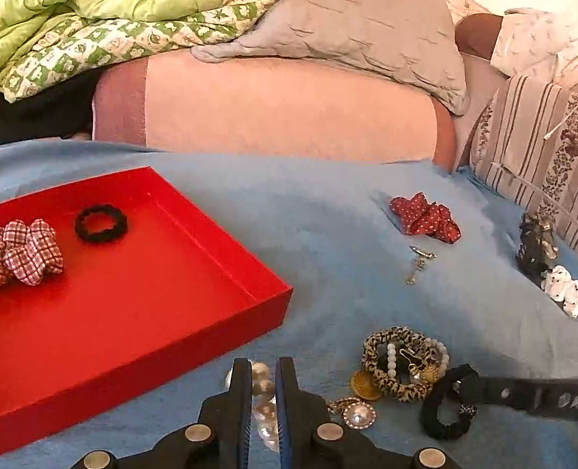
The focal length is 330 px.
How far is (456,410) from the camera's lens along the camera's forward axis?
187 mm

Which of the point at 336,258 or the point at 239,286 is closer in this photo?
the point at 239,286

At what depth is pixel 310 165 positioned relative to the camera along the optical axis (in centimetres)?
55.2

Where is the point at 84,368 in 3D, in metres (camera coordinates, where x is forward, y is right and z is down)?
(0.159, -0.124, 0.078)

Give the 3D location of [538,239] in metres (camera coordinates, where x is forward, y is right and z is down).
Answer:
(0.429, 0.414, -0.010)

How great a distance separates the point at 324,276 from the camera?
0.29 meters

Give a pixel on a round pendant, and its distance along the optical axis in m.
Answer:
[359,415], 0.169 m

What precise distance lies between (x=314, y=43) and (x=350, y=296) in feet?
1.64

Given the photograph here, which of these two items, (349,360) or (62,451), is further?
(349,360)

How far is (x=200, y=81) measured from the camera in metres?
0.52

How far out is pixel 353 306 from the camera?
0.27 metres

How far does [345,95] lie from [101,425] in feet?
2.14

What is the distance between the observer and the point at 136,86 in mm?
484

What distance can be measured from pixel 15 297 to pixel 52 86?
1.526 ft

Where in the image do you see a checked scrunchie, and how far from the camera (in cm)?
(18, 252), 18.8 cm

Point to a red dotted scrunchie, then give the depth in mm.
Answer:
[424,217], 391 mm

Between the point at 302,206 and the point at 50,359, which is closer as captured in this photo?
the point at 50,359

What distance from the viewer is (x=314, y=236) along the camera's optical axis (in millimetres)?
348

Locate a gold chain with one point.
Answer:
(419, 263)

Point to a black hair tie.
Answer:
(101, 223)

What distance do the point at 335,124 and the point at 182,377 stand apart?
0.56 metres

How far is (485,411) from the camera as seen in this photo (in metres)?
0.19

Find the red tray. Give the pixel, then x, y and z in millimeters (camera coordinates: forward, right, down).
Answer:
(106, 332), at (186, -121, 62)
